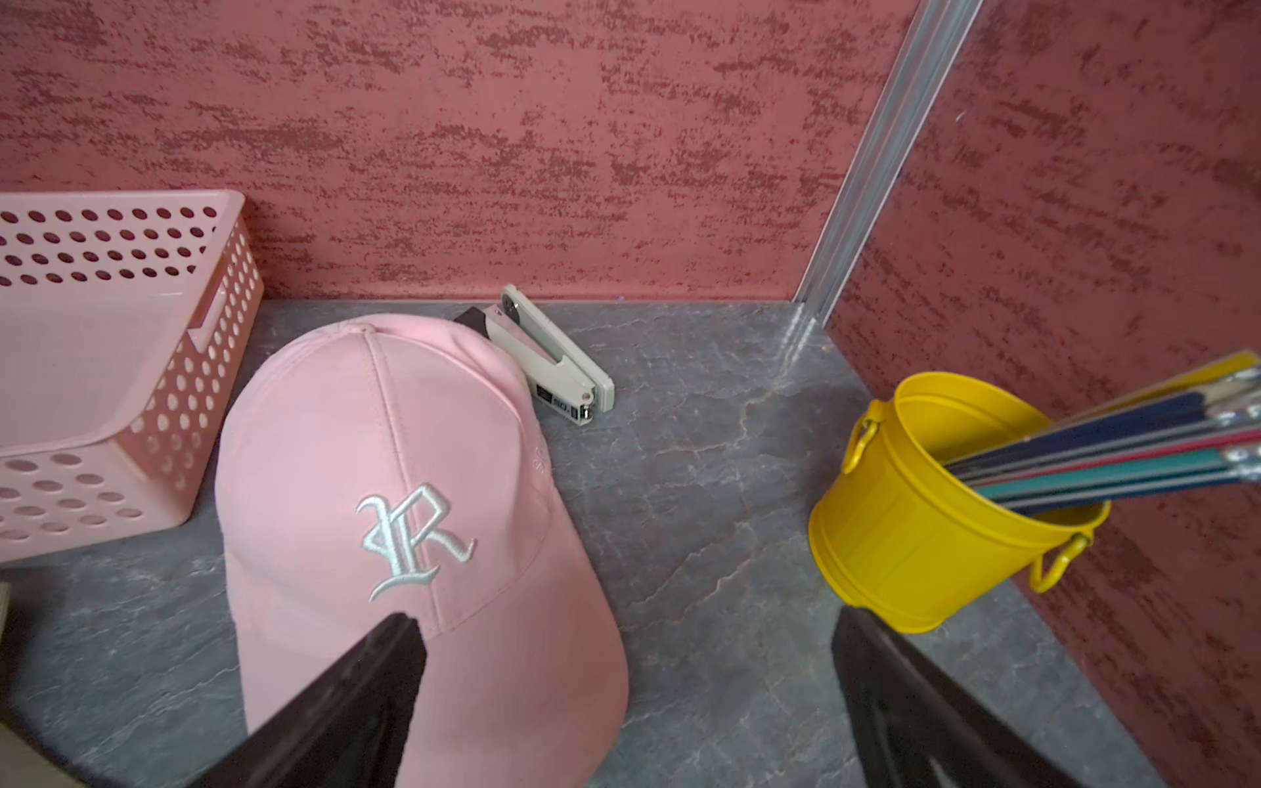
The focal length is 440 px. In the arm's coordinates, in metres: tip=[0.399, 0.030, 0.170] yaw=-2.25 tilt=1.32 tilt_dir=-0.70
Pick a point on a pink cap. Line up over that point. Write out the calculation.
Pink cap: pixel (387, 499)
Spot straight below the gripper: (596, 772)
Error right in the image: about -0.095 m
Error up in the image: about 0.072 m
Image right, in the arm's axes = (cos(yaw), sin(yaw)) = (cos(-2.25), sin(-2.25)) = (-0.628, -0.778)
Image up, in the arm's axes = (-sin(yaw), cos(yaw)) = (0.778, -0.628)
Move = error right * image right + error up * image up = -0.095 * (-0.628, -0.778) + 0.072 * (0.778, -0.628) = (0.116, 0.029) m
Target = tip + move = (0.399, 0.030) + (0.116, 0.029) = (0.515, 0.059) m
Length of the move = sqrt(0.116^2 + 0.029^2) = 0.120 m
Lined up before the move (within 0.02 m)? 0.120 >= 0.02, so no
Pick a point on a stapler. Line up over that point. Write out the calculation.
Stapler: pixel (571, 384)
Spot straight below the gripper: (596, 772)
Error right in the image: about -0.031 m
Error up in the image: about 0.215 m
Image right, in the arm's axes = (cos(yaw), sin(yaw)) = (cos(-2.25), sin(-2.25)) = (-0.628, -0.778)
Image up, in the arm's axes = (-sin(yaw), cos(yaw)) = (0.778, -0.628)
Move = error right * image right + error up * image up = -0.031 * (-0.628, -0.778) + 0.215 * (0.778, -0.628) = (0.187, -0.111) m
Target = tip + move = (0.399, 0.030) + (0.187, -0.111) = (0.586, -0.081) m
Length of the move = sqrt(0.187^2 + (-0.111)^2) = 0.217 m
Lined up before the move (within 0.02 m)? 0.217 >= 0.02, so no
